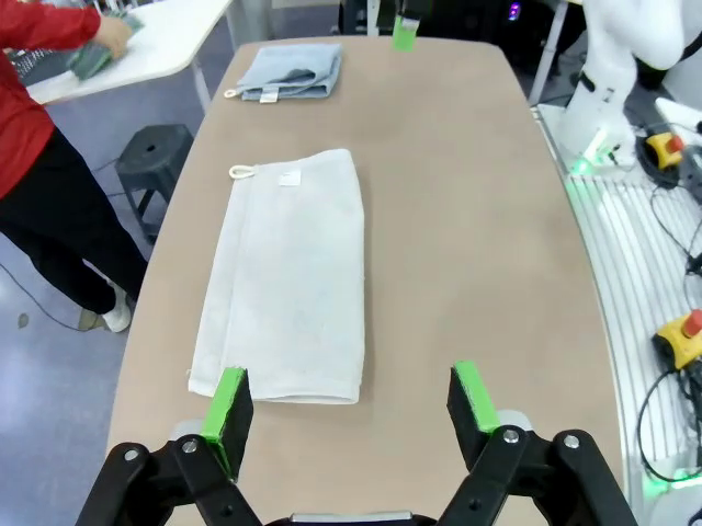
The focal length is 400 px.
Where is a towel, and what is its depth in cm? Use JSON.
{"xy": [298, 70], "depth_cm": 64.1}
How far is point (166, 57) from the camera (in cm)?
81.8
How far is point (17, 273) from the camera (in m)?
1.53
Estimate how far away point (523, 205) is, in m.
0.53
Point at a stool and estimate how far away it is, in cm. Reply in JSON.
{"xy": [149, 164], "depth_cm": 123.9}
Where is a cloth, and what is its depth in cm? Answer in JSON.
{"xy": [281, 318], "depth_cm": 44.8}
